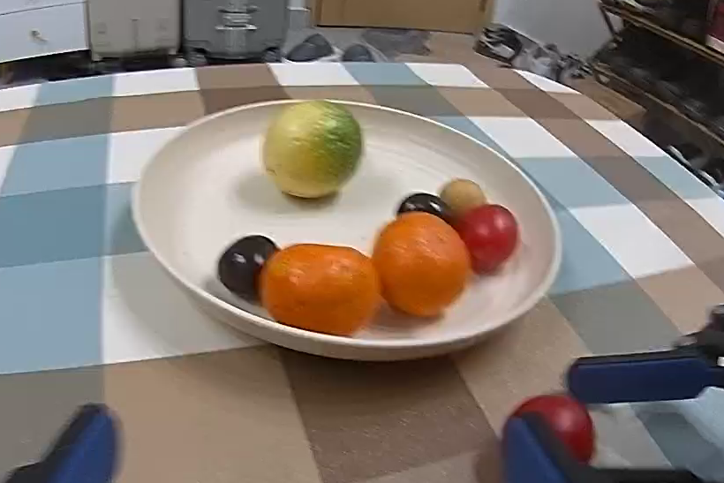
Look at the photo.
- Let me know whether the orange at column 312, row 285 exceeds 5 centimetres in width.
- no
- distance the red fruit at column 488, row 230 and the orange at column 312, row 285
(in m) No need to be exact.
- approximately 0.10 metres
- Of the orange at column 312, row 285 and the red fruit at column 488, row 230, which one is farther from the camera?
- the red fruit
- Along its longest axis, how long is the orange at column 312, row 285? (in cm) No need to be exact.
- approximately 4 centimetres
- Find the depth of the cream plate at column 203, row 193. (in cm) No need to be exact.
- approximately 27 centimetres
